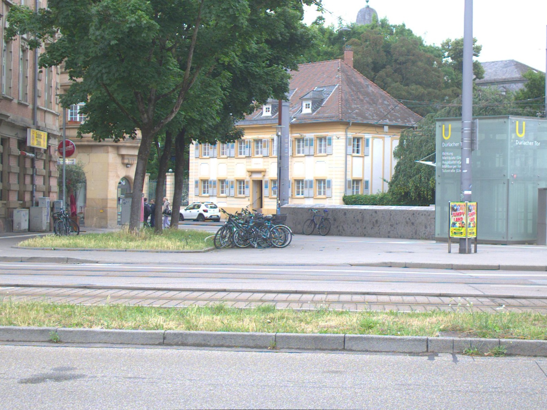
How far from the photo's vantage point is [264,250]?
3013 cm

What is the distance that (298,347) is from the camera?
33.8 feet

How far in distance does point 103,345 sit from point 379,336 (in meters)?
2.50

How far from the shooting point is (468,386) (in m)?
8.75

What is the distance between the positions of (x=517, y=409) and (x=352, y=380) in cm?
142

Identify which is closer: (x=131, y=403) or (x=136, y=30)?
(x=131, y=403)

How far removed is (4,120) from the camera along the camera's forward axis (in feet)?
136

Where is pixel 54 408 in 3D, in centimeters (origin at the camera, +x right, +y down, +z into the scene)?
(-146, 135, 781)

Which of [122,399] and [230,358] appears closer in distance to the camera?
[122,399]

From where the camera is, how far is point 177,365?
9.53m

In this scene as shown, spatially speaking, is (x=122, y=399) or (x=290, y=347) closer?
(x=122, y=399)

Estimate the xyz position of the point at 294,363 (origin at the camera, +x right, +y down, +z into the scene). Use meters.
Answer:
(0.18, 1.31, 9.77)

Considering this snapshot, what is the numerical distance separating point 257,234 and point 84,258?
8379mm

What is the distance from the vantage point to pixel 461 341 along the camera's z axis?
33.6 ft

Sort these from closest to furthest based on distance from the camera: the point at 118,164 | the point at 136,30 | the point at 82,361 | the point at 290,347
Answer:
the point at 82,361, the point at 290,347, the point at 136,30, the point at 118,164

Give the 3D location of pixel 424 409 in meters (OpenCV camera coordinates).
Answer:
(1.01, 1.36, 7.86)

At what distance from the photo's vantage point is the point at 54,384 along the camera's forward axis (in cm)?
870

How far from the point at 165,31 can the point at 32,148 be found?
2042cm

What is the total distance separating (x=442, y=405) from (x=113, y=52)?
23.0 metres

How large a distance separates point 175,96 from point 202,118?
14.8 ft

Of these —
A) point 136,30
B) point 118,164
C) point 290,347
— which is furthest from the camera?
point 118,164

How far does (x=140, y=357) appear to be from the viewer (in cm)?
992

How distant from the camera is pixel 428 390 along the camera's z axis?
339 inches
